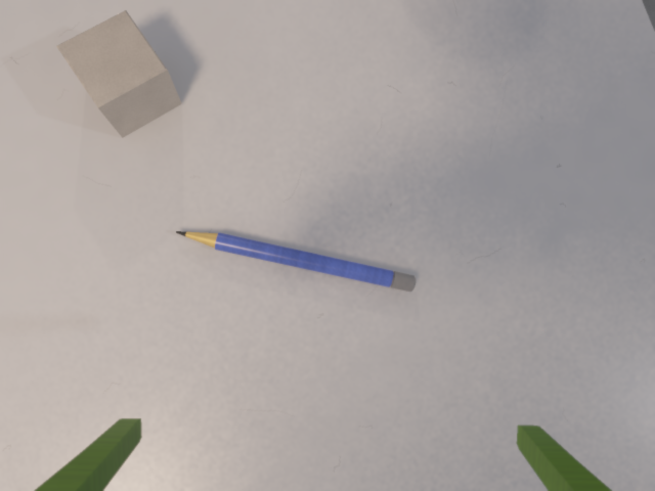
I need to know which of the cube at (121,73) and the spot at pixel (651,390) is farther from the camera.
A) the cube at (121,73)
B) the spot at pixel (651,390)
B)
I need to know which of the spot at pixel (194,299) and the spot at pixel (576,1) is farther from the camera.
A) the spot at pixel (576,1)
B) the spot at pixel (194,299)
A)
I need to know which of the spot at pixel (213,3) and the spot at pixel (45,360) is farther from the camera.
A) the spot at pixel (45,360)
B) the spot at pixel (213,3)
B)
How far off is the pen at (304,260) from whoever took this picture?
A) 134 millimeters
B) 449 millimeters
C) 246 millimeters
C)
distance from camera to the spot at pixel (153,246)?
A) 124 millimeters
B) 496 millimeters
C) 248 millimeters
C)
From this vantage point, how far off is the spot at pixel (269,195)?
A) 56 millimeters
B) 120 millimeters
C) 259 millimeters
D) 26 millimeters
C)
